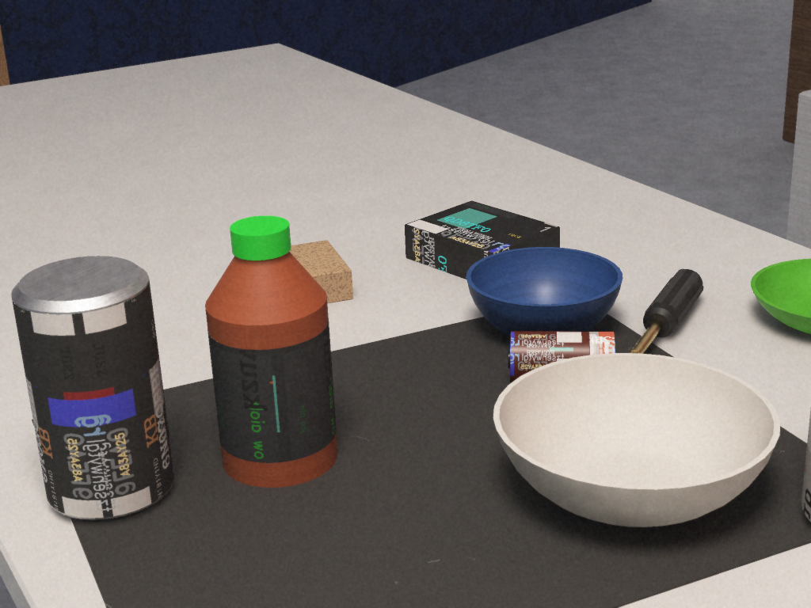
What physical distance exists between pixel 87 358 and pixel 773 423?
33.3cm

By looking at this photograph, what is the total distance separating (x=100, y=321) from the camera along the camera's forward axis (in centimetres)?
60.3

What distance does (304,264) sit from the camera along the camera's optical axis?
90.3 centimetres

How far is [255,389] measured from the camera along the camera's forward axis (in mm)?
649

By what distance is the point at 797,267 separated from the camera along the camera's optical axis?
2.854 feet

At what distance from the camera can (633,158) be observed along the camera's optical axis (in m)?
3.484

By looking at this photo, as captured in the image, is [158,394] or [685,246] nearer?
[158,394]

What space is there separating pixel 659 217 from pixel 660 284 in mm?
140

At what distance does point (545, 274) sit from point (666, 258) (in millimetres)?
127

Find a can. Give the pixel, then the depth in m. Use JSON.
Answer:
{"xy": [95, 386], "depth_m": 0.614}

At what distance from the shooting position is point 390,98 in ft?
4.626

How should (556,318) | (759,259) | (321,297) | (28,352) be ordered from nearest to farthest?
(28,352) < (321,297) < (556,318) < (759,259)

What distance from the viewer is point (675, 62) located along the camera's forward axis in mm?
4493

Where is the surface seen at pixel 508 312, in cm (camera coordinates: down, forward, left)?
(0.5, 78.9, -6.4)

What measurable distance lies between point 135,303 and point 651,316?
1.143 ft

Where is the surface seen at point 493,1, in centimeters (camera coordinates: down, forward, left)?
(-109.5, 463.9, -32.0)

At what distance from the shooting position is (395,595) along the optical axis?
582 millimetres

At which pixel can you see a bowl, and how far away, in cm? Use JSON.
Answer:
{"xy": [544, 286], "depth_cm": 86.7}

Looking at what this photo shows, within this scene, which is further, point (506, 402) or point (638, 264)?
point (638, 264)
